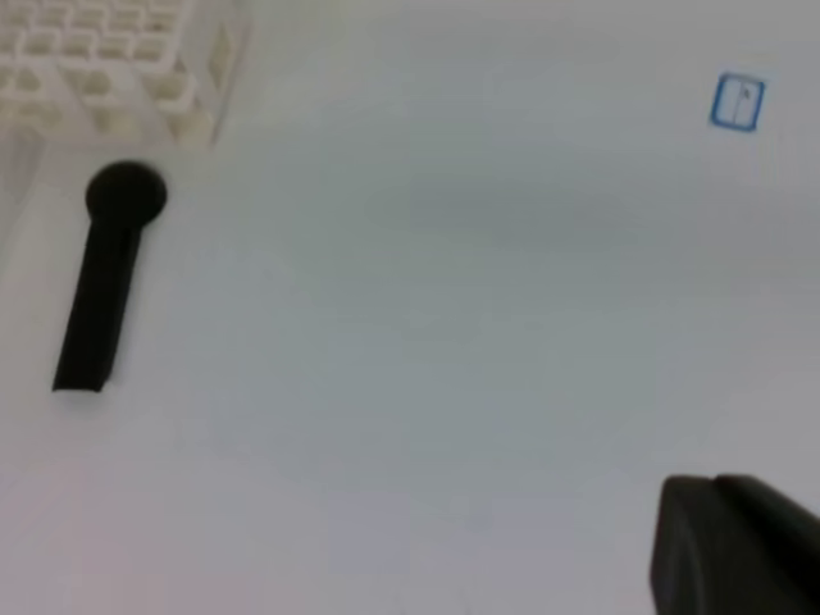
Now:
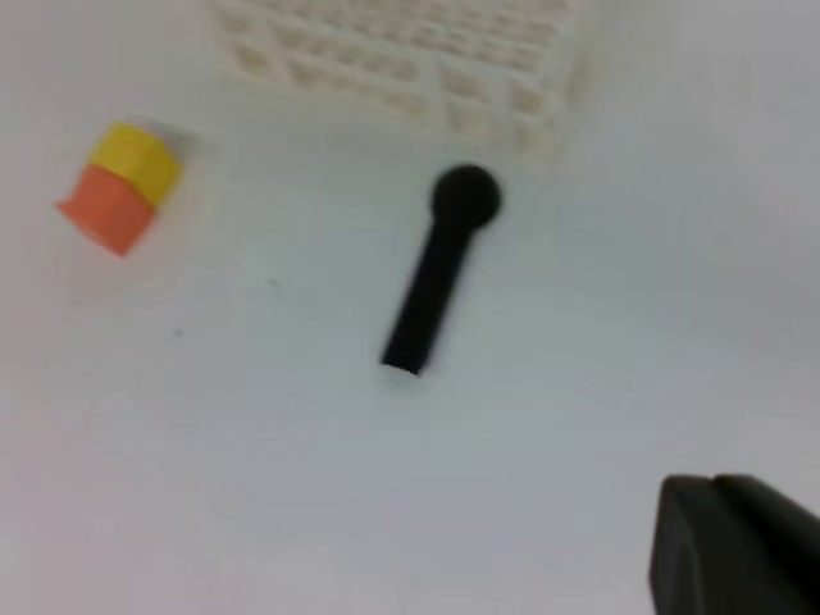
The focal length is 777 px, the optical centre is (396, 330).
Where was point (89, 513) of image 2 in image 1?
out of view
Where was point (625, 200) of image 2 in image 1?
[294, 163]
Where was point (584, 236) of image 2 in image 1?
[262, 207]
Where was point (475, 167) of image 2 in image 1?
[131, 163]
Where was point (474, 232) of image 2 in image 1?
[145, 228]
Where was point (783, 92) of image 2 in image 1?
[417, 28]
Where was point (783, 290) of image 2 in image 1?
[454, 219]
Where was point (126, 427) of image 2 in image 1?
out of view
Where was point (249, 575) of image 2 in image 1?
out of view
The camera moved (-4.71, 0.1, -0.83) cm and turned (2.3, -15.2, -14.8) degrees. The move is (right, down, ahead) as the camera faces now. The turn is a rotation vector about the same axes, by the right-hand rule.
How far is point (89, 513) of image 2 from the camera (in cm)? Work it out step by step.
Match in image 1: out of view, so can't triangulate
Estimated depth ≈ 40.2 cm
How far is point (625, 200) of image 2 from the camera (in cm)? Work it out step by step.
Match in image 1: (294, 163)
Lens distortion: small
With the camera's turn undone = (294, 163) rotated by (-2.3, 15.2, 14.8) degrees = (541, 200)
Disparity in x = 541 - 625 = -84 px
Pixels from centre = 541 - 396 = 145 px
Depth = (focal length · move right - pixels from centre · move ahead) / disparity = (777 · (-4.71) - 145 · (-0.83)) / (-84) = (-3659.67 - (-120.35)) / (-84) = -3539.32 / (-84) = 42.1 cm
